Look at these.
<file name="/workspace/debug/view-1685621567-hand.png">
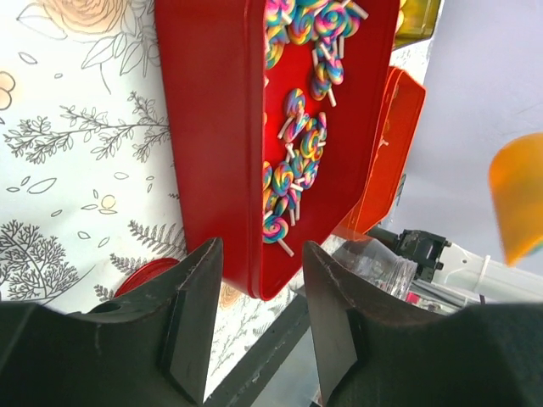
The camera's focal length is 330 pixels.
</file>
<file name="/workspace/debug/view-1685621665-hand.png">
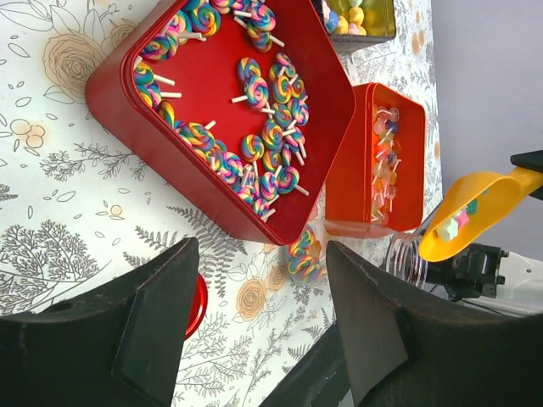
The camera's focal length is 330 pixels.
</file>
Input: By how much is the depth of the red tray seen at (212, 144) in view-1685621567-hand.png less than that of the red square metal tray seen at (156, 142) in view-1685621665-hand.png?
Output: 3.9 cm.
